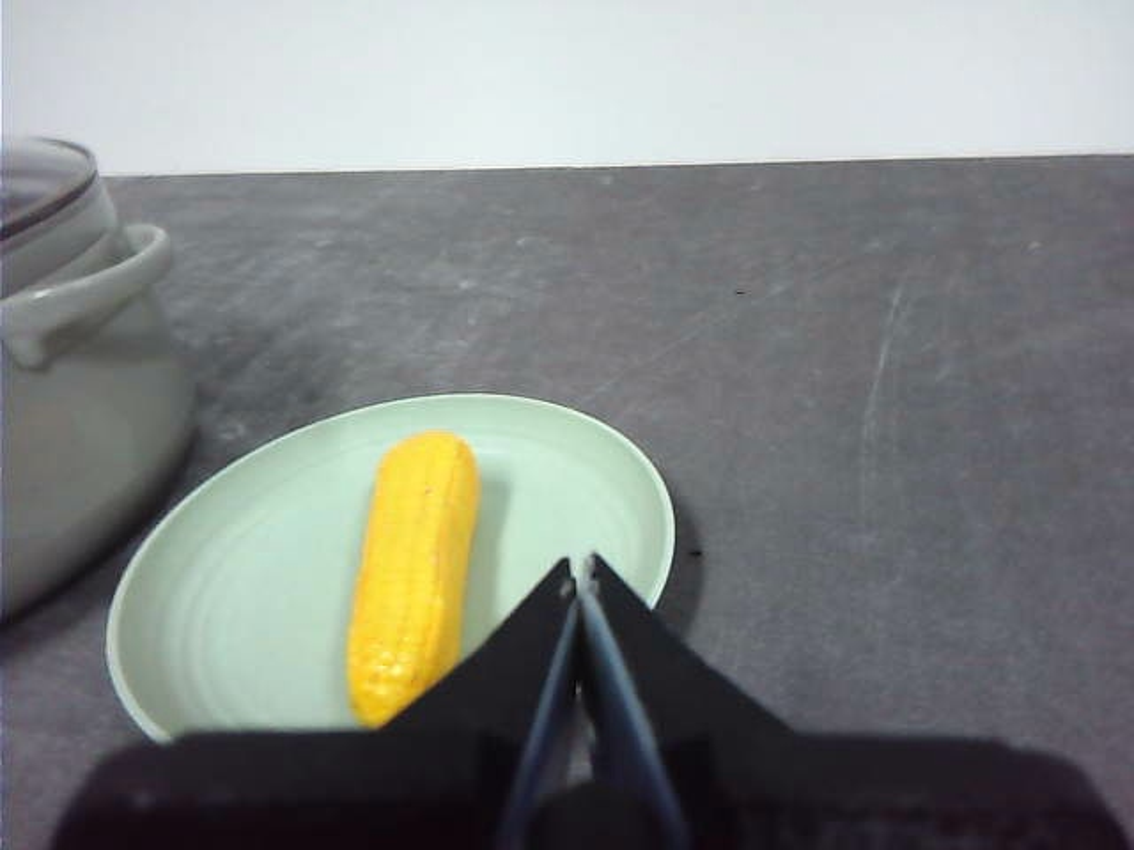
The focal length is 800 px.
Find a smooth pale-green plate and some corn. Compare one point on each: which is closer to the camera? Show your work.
Smooth pale-green plate: pixel (231, 611), depth: about 30.1 cm
Corn: pixel (403, 638), depth: about 24.3 cm
Comparison: 24.3 < 30.1
Closer to the camera: corn
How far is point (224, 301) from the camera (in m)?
0.57
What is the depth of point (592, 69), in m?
0.73
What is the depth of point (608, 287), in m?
0.54
